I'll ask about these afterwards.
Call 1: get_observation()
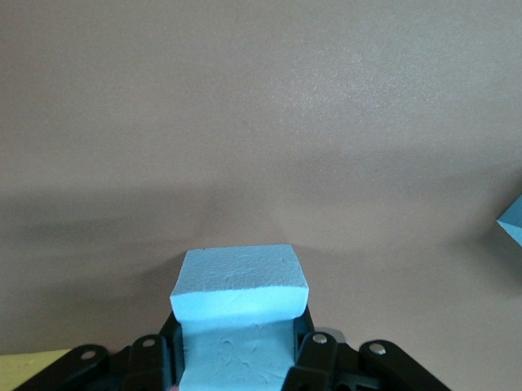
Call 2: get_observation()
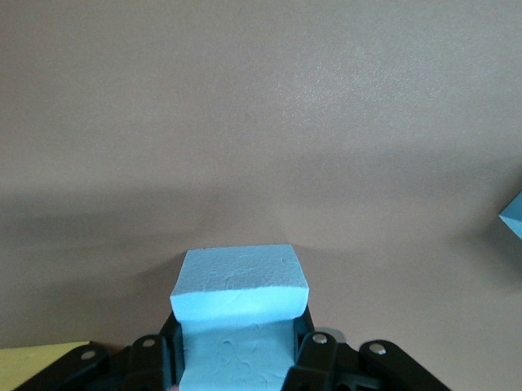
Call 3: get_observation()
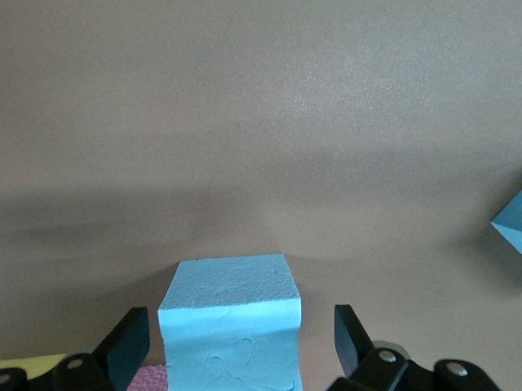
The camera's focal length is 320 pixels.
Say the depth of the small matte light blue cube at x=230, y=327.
5.2 in.

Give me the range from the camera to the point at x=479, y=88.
7.1 in.

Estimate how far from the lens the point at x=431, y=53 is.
6.9 in.

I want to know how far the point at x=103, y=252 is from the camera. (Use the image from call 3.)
7.1 in.

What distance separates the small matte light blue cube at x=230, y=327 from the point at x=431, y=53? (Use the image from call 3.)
7.0 in.

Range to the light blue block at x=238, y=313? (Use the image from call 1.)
5.0 in.

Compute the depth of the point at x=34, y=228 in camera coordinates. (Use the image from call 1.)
6.9 in.

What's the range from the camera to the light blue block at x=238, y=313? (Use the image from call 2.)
5.0 in.

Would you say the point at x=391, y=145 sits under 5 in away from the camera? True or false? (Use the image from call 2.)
False.

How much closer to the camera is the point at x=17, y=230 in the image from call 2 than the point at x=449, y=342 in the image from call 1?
1.2 in.

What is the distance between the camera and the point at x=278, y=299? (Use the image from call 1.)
5.0 in.

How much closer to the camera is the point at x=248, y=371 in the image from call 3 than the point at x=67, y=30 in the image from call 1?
1.1 in.

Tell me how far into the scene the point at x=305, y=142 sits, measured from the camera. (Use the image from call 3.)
7.0 in.

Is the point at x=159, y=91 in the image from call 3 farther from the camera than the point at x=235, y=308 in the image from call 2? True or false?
True.

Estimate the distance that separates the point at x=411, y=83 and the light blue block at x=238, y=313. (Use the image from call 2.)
6.0 in.

